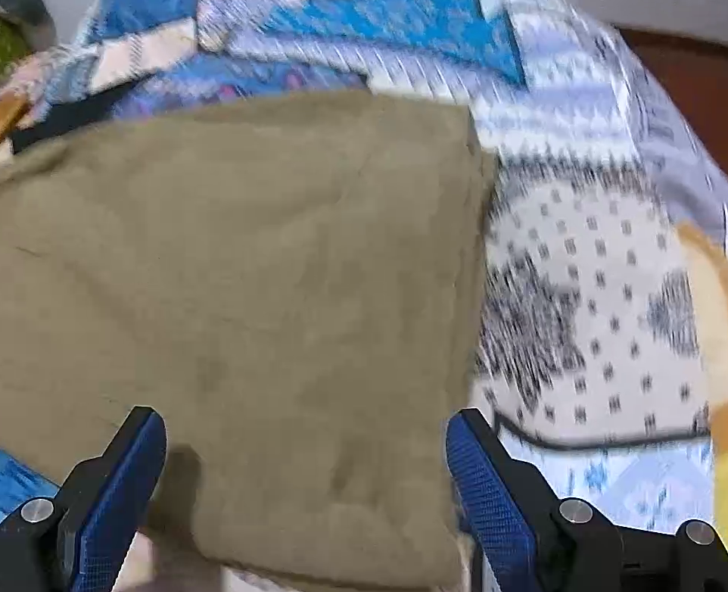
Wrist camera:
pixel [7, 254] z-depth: 18.0 centimetres
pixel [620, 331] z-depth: 23.0 centimetres
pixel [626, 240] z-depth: 24.6 centimetres
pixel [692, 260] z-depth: 22.5 centimetres
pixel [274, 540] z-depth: 11.4 centimetres
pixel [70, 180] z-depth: 21.9 centimetres
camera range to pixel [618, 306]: 23.6 centimetres
